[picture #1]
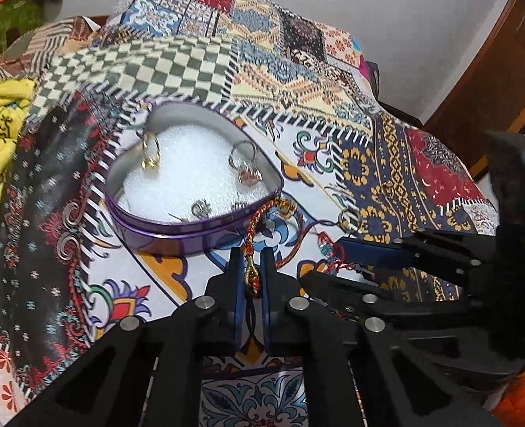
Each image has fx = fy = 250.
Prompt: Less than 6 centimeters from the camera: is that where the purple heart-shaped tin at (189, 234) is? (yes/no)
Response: no

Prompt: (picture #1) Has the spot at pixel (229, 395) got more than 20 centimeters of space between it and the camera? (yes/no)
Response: no

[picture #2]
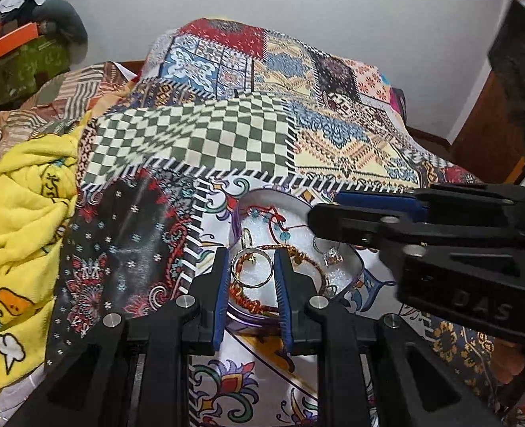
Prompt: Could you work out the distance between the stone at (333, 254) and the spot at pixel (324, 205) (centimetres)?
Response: 5.4 centimeters

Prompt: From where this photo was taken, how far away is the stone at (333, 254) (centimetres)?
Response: 16.4 centimeters

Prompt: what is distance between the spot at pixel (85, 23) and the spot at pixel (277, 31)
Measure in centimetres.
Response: 118.7 centimeters

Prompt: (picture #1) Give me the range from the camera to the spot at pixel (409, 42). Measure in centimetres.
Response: 117.7 centimeters

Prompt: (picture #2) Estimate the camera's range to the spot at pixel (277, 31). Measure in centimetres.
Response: 109.7 centimeters

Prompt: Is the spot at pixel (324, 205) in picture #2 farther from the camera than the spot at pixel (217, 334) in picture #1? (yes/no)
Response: yes

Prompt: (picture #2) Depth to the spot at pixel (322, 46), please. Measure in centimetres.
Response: 117.5 centimeters

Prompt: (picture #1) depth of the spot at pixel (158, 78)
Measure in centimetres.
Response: 18.9 centimeters

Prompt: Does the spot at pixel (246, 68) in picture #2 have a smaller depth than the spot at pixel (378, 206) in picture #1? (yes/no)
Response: no

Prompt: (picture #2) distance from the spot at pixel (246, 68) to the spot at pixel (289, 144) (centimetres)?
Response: 38.4 centimeters

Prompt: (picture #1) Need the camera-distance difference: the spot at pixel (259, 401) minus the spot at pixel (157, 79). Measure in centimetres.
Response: -9.1 centimeters

